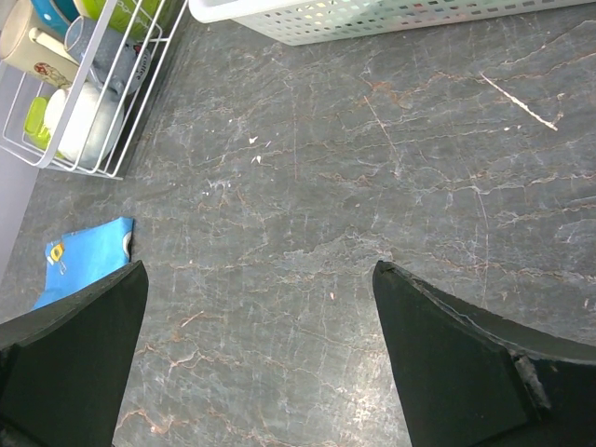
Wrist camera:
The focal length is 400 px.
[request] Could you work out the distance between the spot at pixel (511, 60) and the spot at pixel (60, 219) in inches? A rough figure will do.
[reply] 24 inches
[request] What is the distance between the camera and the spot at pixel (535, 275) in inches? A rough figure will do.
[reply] 10 inches
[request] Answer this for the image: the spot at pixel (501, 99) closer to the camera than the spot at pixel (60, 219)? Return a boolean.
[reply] True
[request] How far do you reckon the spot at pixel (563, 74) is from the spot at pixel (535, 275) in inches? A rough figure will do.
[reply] 5 inches
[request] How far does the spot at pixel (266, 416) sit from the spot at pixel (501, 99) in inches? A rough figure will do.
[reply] 12 inches
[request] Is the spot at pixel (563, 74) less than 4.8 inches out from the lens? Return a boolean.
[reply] False
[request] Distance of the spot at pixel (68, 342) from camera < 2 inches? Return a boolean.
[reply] False
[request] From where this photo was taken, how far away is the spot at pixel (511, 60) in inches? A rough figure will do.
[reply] 12 inches
